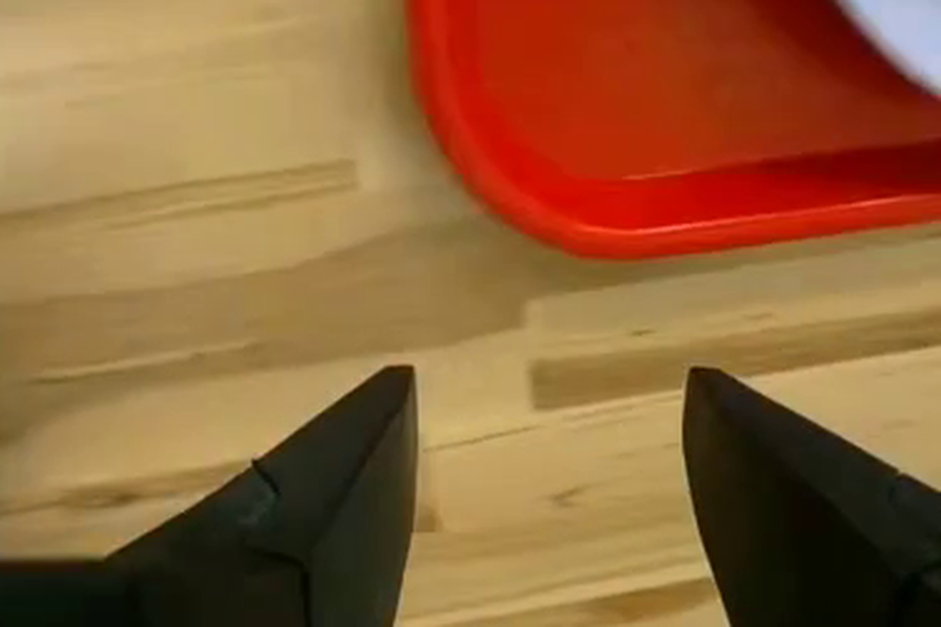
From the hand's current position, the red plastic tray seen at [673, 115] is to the right.
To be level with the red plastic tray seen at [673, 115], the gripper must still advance 6.7 inches.
